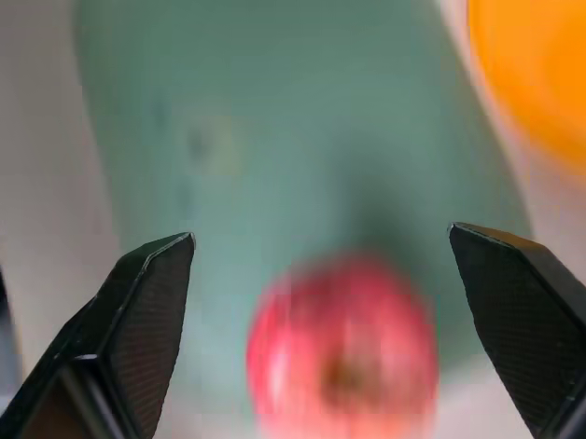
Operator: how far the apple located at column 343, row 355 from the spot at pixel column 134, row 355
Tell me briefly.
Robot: Best guess: 0.079m.
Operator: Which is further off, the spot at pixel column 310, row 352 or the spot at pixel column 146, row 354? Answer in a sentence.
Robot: The spot at pixel column 310, row 352 lies farther out.
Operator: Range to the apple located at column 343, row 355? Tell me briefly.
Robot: Around 0.125m.
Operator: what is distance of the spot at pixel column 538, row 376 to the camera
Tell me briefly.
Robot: Looks like 0.067m.
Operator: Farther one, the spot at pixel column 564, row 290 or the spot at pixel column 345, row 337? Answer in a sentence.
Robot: The spot at pixel column 345, row 337 is the farther one.
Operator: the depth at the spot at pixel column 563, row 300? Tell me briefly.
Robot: Maybe 0.062m.
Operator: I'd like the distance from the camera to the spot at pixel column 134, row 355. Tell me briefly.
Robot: 0.064m from the camera.
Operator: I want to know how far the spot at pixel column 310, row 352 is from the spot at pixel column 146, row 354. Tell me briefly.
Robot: About 0.070m.
